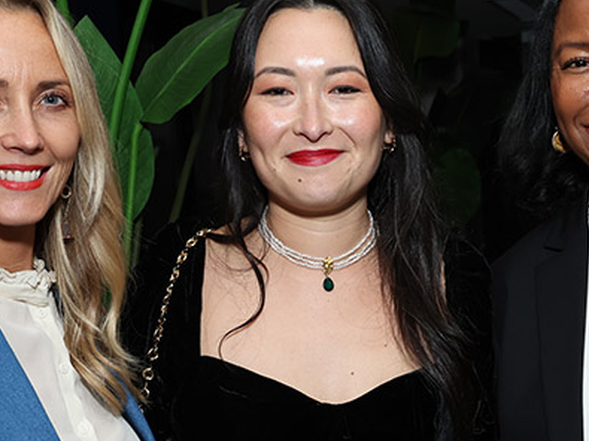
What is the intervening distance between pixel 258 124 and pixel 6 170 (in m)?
0.51

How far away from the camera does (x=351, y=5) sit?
1.83 meters

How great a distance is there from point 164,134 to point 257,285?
5813mm

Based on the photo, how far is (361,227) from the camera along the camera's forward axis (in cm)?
193

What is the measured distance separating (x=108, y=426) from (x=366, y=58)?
28.9 inches

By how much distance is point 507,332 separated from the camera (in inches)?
69.5

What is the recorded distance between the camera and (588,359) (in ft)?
5.44

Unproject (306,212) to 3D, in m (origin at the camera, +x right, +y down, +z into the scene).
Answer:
(0.02, -0.01, 1.84)

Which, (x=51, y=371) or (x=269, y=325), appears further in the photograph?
(x=269, y=325)

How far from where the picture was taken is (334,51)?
1794mm

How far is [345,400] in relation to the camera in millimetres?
1738

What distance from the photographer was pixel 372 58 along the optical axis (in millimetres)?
1811

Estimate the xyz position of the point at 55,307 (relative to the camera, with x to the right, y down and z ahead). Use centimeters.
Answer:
(-31, 11, 151)

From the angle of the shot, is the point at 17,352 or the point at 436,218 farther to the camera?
the point at 436,218

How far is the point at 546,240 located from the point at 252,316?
1.61ft

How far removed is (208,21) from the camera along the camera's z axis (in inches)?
99.2

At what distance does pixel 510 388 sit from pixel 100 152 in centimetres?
70

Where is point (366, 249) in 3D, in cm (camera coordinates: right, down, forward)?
(12, 5, 193)

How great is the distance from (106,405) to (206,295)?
460mm

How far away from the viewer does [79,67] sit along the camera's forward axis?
1468 mm

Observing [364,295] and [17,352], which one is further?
[364,295]
